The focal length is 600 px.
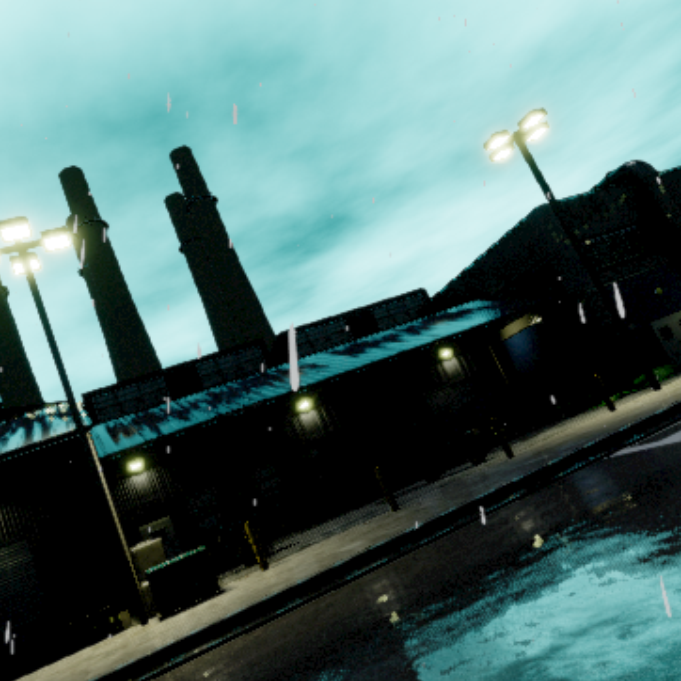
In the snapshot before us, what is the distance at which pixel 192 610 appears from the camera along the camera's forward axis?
11969 millimetres

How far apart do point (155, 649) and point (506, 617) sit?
6.03 metres

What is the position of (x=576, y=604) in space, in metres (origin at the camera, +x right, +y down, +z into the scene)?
(1.84, 2.12, 4.94)

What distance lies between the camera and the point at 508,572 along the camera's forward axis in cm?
664

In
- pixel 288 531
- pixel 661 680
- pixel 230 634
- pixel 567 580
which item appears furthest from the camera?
pixel 288 531

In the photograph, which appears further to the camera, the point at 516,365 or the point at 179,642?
the point at 516,365

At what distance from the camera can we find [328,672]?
5579 millimetres

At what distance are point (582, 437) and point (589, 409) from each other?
508 inches

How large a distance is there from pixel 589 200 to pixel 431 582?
30.8 meters

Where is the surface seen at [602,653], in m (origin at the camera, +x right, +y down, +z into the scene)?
(1.62, 1.99, 3.91)

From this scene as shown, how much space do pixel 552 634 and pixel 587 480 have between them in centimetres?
649

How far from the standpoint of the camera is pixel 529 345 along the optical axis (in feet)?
118

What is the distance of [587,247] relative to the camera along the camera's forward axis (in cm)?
3296

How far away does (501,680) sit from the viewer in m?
4.07

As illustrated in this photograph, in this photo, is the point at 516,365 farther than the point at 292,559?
Yes

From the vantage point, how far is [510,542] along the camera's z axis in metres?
8.07

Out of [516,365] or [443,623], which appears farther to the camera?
[516,365]

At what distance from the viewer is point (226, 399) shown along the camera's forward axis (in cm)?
2703

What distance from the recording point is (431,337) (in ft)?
98.2

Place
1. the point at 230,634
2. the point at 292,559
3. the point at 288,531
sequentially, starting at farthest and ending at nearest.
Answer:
the point at 288,531
the point at 292,559
the point at 230,634

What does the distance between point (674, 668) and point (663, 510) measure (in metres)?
3.70

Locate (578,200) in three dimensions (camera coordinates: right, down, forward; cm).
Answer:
(1234, -729, 3377)

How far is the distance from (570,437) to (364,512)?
26.7 ft
